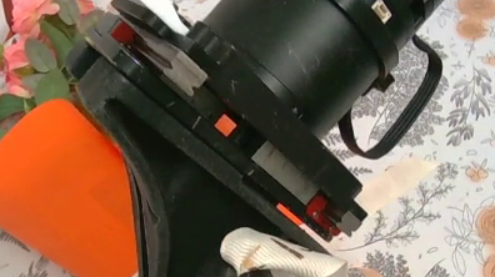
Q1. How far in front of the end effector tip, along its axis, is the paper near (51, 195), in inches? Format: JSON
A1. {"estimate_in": 5.0}

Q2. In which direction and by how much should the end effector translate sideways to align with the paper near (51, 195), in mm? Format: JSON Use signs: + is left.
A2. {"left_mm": 127}

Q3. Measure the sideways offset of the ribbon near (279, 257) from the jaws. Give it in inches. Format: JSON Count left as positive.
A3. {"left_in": -0.4}

